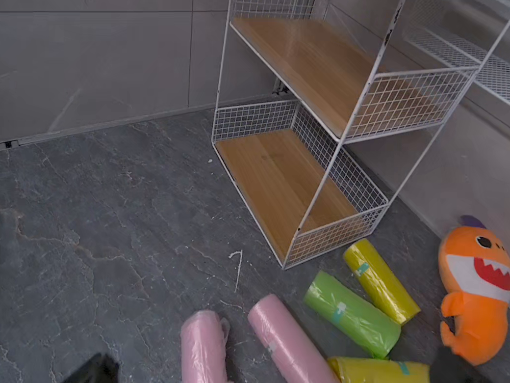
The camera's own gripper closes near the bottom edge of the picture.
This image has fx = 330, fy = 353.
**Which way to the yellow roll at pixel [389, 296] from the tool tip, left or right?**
Right.

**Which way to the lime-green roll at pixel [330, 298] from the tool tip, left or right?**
Right.

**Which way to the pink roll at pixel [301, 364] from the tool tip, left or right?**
Right.

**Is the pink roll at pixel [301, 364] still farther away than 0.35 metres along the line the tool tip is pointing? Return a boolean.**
False

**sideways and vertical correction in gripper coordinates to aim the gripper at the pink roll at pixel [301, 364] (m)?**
Right 0.020 metres and down 0.272 metres.

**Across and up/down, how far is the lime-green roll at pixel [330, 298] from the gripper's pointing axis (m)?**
Right 0.064 metres and down 0.255 metres.

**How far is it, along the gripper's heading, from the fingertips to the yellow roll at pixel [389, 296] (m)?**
~0.306 metres.

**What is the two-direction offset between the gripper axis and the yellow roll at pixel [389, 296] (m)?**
Right 0.156 metres and down 0.276 metres.

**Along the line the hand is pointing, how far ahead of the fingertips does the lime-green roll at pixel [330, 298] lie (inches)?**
~11.0 inches.

